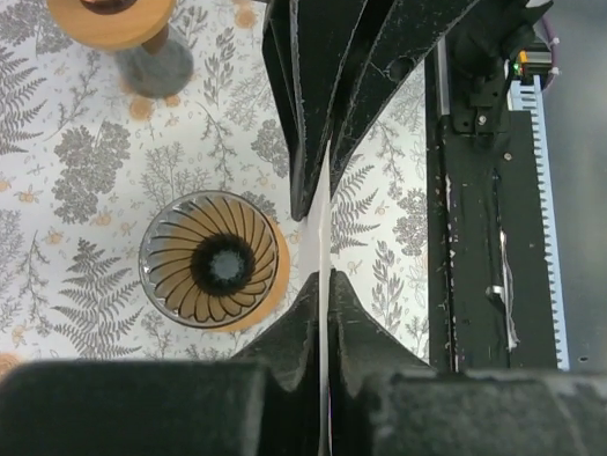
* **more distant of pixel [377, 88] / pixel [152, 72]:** pixel [152, 72]
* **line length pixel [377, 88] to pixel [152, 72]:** 18.1 inches
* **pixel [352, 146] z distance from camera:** 6.4 inches
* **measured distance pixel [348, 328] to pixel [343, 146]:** 3.3 inches
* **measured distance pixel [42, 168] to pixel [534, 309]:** 23.5 inches
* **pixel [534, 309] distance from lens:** 19.5 inches
